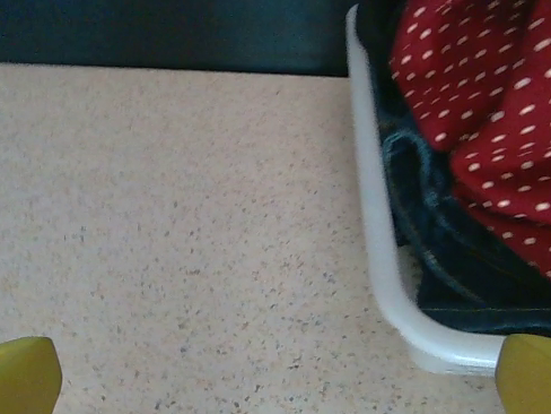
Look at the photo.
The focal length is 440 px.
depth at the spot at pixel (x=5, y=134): 45.7 centimetres
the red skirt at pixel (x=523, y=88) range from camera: 19.4 centimetres
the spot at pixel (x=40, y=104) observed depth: 49.3 centimetres
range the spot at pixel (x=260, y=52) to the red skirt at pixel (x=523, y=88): 36.6 centimetres
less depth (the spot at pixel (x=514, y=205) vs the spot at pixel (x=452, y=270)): the spot at pixel (x=514, y=205)
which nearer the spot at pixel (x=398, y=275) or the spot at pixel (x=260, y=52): the spot at pixel (x=398, y=275)
